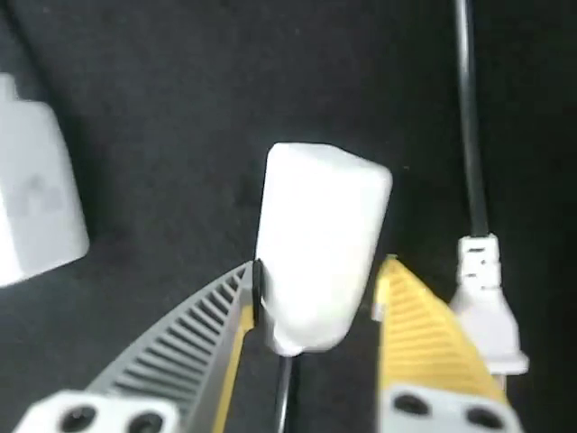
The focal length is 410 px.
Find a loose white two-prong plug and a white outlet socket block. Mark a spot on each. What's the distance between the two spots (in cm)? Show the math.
Loose white two-prong plug: pixel (487, 308), depth ≈ 11.5 cm
White outlet socket block: pixel (320, 244), depth ≈ 10.9 cm
Difference in the image plane ≈ 5.0 cm
Depth difference = 11.5 - 10.9 = 0.6 cm
Total distance = sqrt(difference in the image plane^2 + depth difference^2) = sqrt(5.0^2 + 0.6^2) = 5.0 cm
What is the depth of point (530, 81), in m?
0.113
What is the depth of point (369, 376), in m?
0.134
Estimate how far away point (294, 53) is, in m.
0.116
